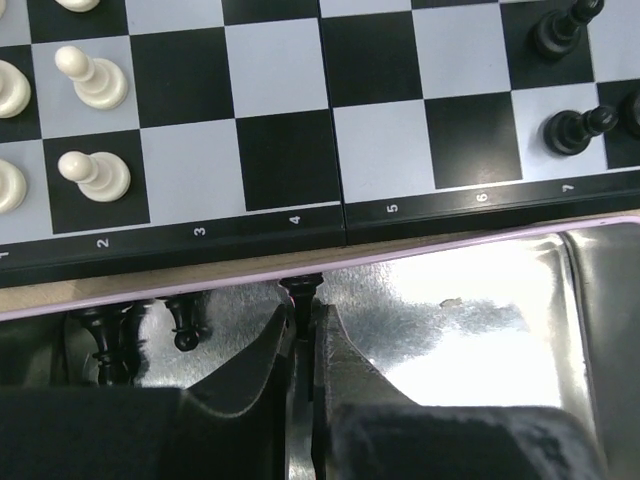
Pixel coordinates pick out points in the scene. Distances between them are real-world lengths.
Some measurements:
Can you estimate how far the point at (229, 200) is from the point at (87, 72)?
I'd say 5.5 centimeters.
What depth would a depth sensor at the camera report for the point at (227, 199)?
It's roughly 14.4 centimeters from the lens.
Is the distance from the camera to the point at (180, 269) smaller than the distance from the camera to the point at (343, 370)? Yes or no?
No.
Give the 3D distance separating the point at (227, 199) and the point at (180, 269).
About 3.1 centimeters apart.
Which object lies further away from the lens, the point at (631, 79) or the point at (87, 72)?
I think the point at (631, 79).
